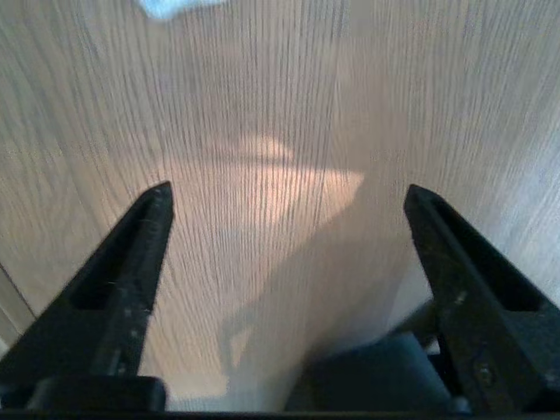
Prompt: Based on this photo, what's the distance between the spot at (165,66) and the spot at (32,197)? I need it in inches.
Response: About 7.5 in.

Prompt: Based on this photo, what's the distance between the spot at (139,55) and the spot at (20,149)? I need it in inches.
Response: About 5.6 in.

Prompt: Based on this photo, what's the distance between the spot at (234,209) and the spot at (87,141)? I need it in inches.
Response: About 6.3 in.

Prompt: closer one? the spot at (234,209) / the spot at (165,66)
Response: The spot at (165,66).

Prompt: What depth does the camera see the spot at (20,149) at? I need it in inches.
Response: About 12.9 in.

